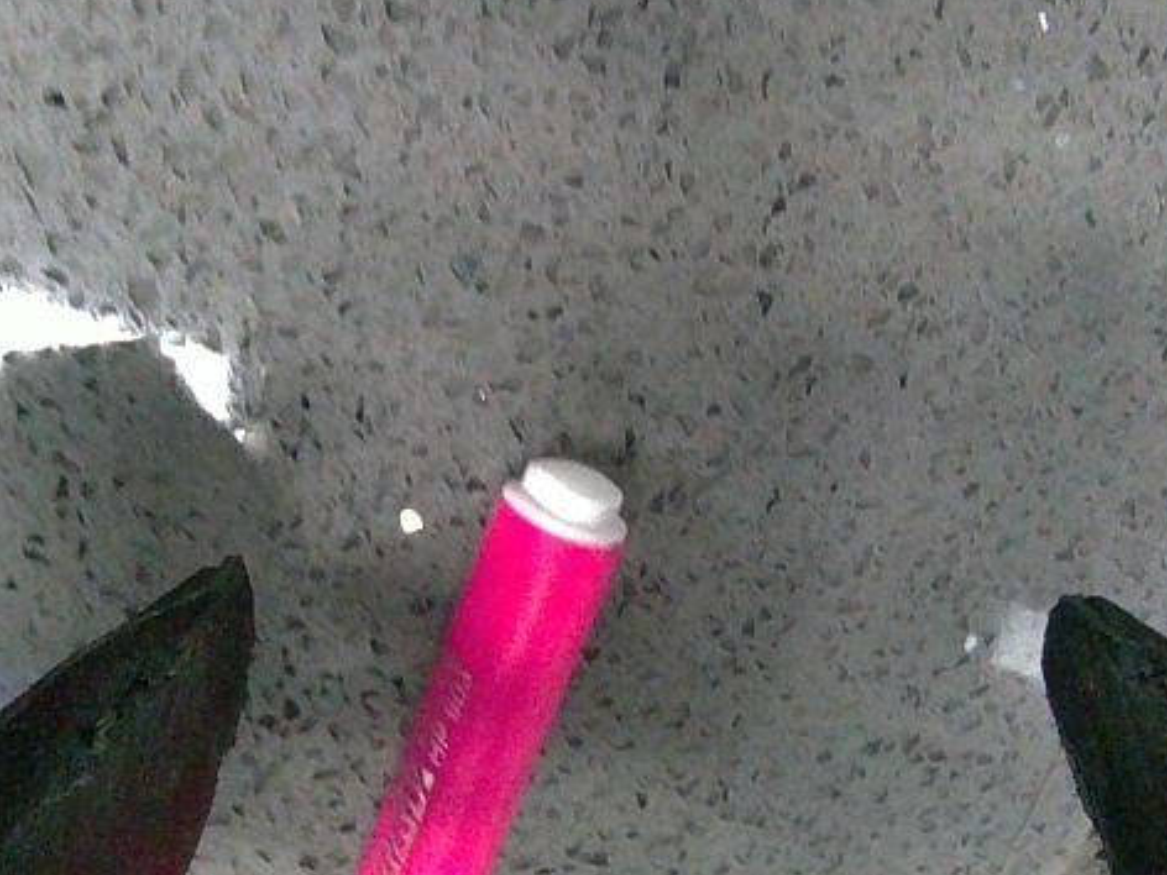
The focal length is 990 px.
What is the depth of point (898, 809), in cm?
13.9
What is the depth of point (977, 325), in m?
0.126
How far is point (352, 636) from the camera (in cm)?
11.4
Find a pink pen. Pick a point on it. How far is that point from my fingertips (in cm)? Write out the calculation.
Where the fingertips would meet: at (648, 613), depth ≈ 10.0 cm
Pink pen: at (557, 530), depth ≈ 10.6 cm
Forward = object depth − fingertip depth = 10.6 − 10.0 = 0.6 cm
Right of the fingertips ≈ -0.9 cm
Down from the fingertips ≈ -0.8 cm
Distance = √(forward² + right² + down²) = √(0.6² + (-0.9)² + (-0.8)²) = 1.3 cm
